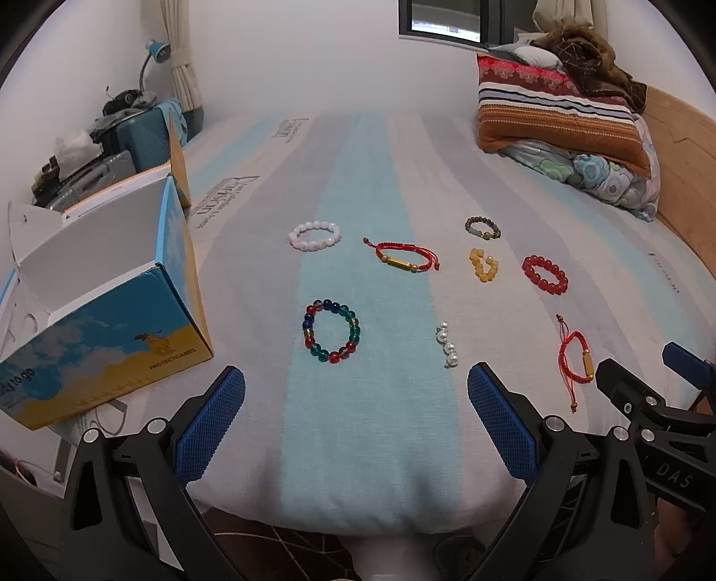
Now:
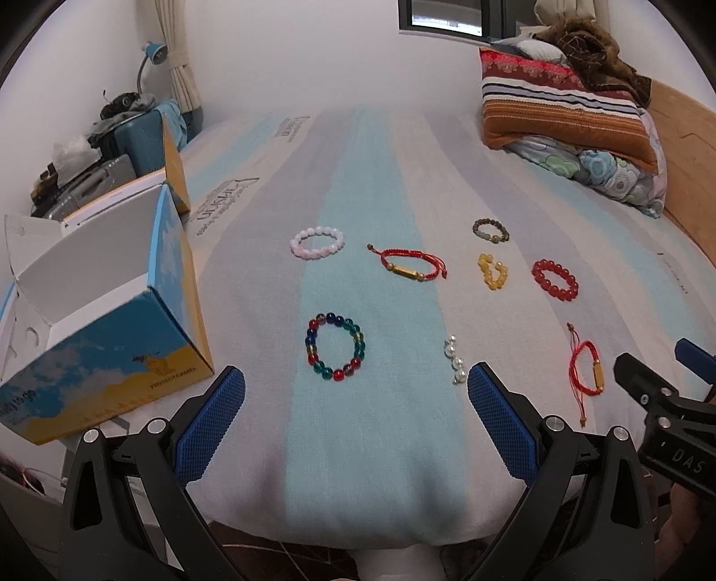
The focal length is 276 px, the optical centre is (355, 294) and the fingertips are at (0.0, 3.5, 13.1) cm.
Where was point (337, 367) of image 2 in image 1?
[333, 350]
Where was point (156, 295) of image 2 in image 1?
[163, 271]
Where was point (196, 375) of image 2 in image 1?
[196, 356]
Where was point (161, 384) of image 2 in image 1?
[160, 365]
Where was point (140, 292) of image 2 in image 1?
[147, 269]
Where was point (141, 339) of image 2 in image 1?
[144, 317]
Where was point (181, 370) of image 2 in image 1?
[181, 351]
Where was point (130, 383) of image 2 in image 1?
[130, 364]
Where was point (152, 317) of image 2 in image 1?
[157, 295]
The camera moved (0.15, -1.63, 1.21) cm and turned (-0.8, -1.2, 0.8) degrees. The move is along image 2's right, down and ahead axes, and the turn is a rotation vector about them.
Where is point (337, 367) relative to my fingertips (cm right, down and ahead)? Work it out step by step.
Match in image 1: (333, 350)
Lens distortion: too large to triangulate
Depth by eye: about 23.8 cm
Right of the camera: about -1.6 cm
Down from the camera: about 6.5 cm
Offset = (right, down, depth) - fingertips = (-1.6, 6.5, 23.8) - (0.0, 3.5, 13.1) = (-1.6, 3.0, 10.7) cm
If I closed now, would that point be between the fingertips? no
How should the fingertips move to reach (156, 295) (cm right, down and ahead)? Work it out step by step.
Match in image 1: (163, 271)
Lens distortion: too large to triangulate
Depth by eye: about 15.0 cm
Right of the camera: about -13.4 cm
Down from the camera: about 0.1 cm
Offset = (right, down, depth) - fingertips = (-13.4, 0.1, 15.0) - (0.0, 3.5, 13.1) = (-13.4, -3.4, 1.9) cm
If I closed now, would that point be between the fingertips? no
